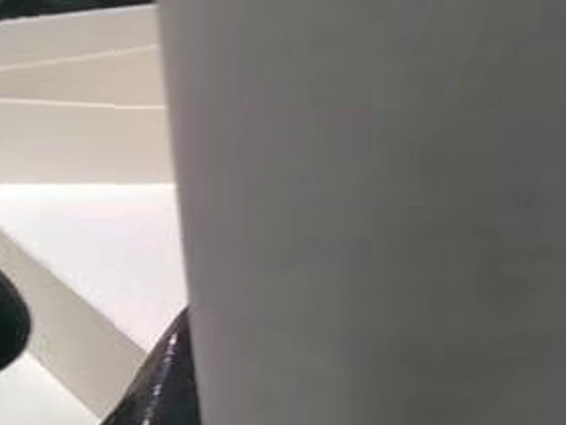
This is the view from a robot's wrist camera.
Input: How far off is the spot at (x=504, y=65) from whoever took this picture? Reply in plain English.
Output: The spot at (x=504, y=65) sits about 4.4 cm away.
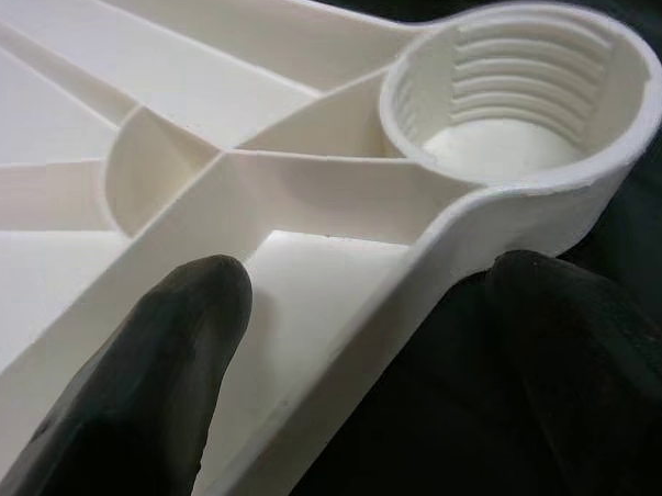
Input: How far off is the spot at (x=531, y=241) from whoever took this picture? Reply in plain English.
Output: The spot at (x=531, y=241) sits about 9.6 cm away.
